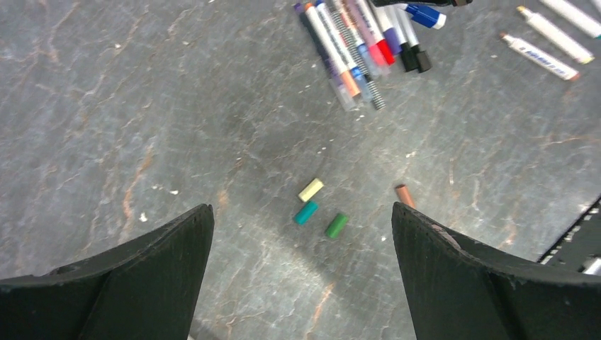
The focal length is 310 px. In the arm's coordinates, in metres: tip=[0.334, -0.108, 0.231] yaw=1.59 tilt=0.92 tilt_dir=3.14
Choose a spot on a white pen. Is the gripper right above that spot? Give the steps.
White pen: pixel (520, 45)
Where the gripper would land: (297, 193)
Error right in the image ≈ 0.279 m
Error up in the image ≈ 0.181 m
Image right, in the arm's axes = (cos(yaw), sin(yaw)) = (cos(1.59), sin(1.59)) = (-0.019, 1.000)
Image up, in the arm's axes = (-sin(yaw), cos(yaw)) = (-1.000, -0.019)
Move = error right × image right + error up × image up = 0.279 × (-0.019, 1.000) + 0.181 × (-1.000, -0.019) = (-0.186, 0.276) m
Target = tip + move = (0.334, -0.108) + (-0.186, 0.276) = (0.148, 0.168) m
Length of the move = √((-0.186)² + 0.276²) = 0.333 m
Lined up (within 0.02 m)? 0.333 ≥ 0.02, so no
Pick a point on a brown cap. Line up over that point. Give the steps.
Brown cap: pixel (401, 189)
Where the gripper would land: (297, 193)
Error right in the image ≈ 0.124 m
Error up in the image ≈ 0.004 m
Image right, in the arm's axes = (cos(yaw), sin(yaw)) = (cos(1.59), sin(1.59)) = (-0.019, 1.000)
Image up, in the arm's axes = (-sin(yaw), cos(yaw)) = (-1.000, -0.019)
Move = error right × image right + error up × image up = 0.124 × (-0.019, 1.000) + 0.004 × (-1.000, -0.019) = (-0.006, 0.124) m
Target = tip + move = (0.334, -0.108) + (-0.006, 0.124) = (0.328, 0.016) m
Length of the move = √((-0.006)² + 0.124²) = 0.124 m
Lined up to begin with (within 0.02 m)? 0.124 ≥ 0.02, so no
